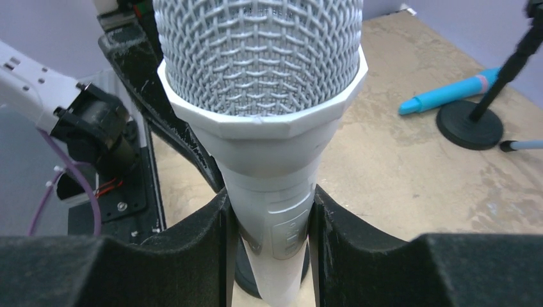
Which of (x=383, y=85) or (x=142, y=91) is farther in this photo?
(x=383, y=85)

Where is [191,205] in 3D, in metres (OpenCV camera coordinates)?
(-0.133, 0.074, 0.431)

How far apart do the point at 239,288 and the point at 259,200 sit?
12.29 inches

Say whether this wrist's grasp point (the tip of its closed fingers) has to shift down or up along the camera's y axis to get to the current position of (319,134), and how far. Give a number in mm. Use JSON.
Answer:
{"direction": "up", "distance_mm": 21}

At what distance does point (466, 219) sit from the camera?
39.9cm

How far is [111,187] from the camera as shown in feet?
1.441

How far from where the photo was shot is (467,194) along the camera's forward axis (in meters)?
0.421

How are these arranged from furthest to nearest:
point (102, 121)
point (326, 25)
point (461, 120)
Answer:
1. point (461, 120)
2. point (102, 121)
3. point (326, 25)

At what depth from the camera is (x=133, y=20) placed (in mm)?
143

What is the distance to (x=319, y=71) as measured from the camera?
0.060 meters

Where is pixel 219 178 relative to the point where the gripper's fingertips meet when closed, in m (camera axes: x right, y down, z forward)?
(-0.040, 0.000, 0.052)

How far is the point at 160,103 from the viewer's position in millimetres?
164

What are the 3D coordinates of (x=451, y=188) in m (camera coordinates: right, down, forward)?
(0.271, 0.047, 0.429)

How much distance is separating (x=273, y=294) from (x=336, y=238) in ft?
0.360

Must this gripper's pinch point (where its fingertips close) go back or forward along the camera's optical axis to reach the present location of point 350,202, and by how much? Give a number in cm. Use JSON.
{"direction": "forward", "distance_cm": 27.3}

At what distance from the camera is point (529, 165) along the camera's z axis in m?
0.446

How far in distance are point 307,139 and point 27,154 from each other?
2.055 feet

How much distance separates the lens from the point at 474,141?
46.1cm

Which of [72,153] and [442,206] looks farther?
[442,206]

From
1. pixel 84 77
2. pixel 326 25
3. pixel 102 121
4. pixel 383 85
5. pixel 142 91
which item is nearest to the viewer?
pixel 326 25

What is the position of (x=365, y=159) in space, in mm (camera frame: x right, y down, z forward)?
(149, 3, 468)

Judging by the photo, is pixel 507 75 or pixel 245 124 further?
pixel 507 75

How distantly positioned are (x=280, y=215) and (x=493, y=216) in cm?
43.9

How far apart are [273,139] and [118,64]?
11.6 cm

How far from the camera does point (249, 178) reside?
80mm

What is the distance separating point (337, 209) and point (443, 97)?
0.514 m

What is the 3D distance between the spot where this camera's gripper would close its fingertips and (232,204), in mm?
47
